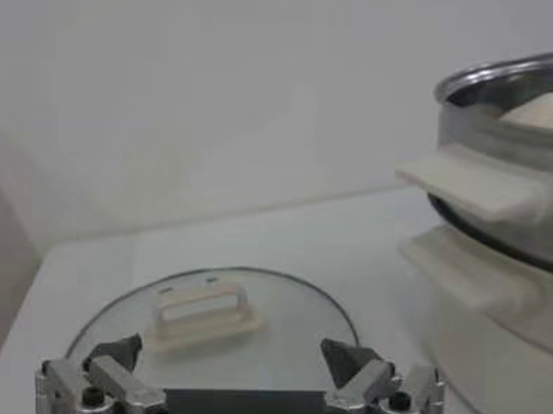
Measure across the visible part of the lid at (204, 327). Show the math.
Real size ≈ 27.7 cm
Opposite edges: (87, 325), (354, 330)
Apparent size = √((354 - 87)² + (330 - 325)²) = 267 px
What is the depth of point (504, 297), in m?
0.256
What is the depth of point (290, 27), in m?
0.603
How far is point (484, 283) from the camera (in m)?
0.265
